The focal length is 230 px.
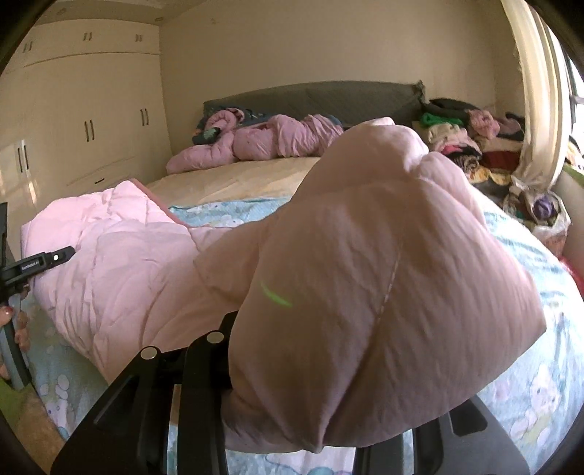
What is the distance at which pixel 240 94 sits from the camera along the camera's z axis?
6.233ft

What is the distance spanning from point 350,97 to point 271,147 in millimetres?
945

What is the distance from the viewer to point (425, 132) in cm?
127.4

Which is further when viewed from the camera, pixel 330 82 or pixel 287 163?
pixel 330 82

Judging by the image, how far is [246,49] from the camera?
1.691 m

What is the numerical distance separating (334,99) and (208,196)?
1525mm

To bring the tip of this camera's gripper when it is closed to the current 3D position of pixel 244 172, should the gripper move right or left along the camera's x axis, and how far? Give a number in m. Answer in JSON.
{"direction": "left", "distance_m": 0.240}

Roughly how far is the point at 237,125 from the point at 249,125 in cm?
10.3

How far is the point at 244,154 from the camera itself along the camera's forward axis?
141.0cm

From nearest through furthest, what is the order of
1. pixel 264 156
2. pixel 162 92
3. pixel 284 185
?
1. pixel 284 185
2. pixel 264 156
3. pixel 162 92

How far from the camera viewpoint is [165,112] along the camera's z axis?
2241 mm

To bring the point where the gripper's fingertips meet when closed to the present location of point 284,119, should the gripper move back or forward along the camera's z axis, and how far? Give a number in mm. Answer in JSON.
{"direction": "forward", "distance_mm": 1146}

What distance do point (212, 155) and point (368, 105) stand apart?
1.330 meters

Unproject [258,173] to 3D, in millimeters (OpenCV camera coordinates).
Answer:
(-152, -317, 1033)

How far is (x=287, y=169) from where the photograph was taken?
1.037m

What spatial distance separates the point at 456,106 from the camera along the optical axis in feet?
3.547

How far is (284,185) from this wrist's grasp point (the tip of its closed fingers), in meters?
0.685

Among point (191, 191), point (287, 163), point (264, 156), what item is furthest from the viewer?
point (264, 156)

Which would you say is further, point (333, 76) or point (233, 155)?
point (333, 76)

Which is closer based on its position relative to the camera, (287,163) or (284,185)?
(284,185)

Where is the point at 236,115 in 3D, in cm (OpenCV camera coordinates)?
(-41.9, -97.2, 152.4)

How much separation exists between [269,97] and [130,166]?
1.669m

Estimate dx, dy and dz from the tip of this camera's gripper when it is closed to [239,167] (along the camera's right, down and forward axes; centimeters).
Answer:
(-30.7, -47.4, 115.1)

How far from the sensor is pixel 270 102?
1.802 m

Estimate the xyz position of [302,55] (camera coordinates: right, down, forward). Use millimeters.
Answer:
(124, -1798, 1638)

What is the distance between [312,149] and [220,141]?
673 millimetres

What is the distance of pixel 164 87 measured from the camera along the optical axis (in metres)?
2.068
